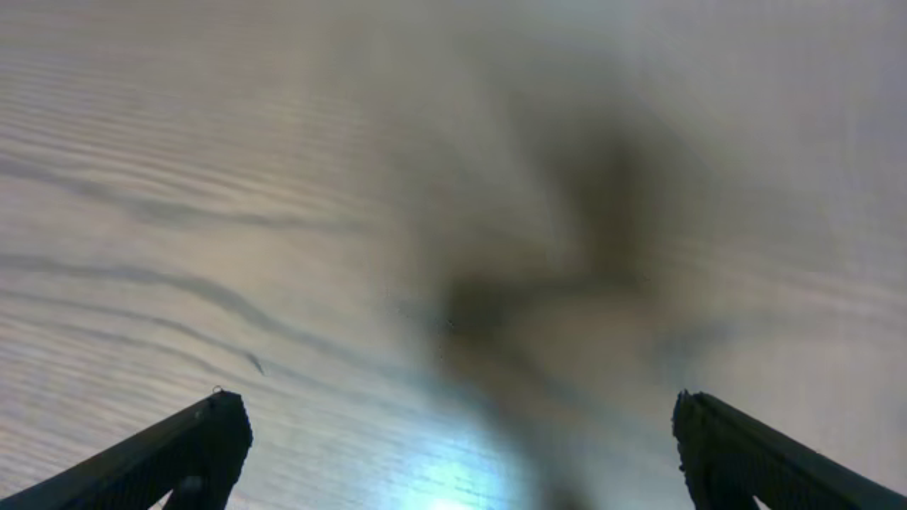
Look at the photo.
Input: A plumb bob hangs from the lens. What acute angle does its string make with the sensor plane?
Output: 73°
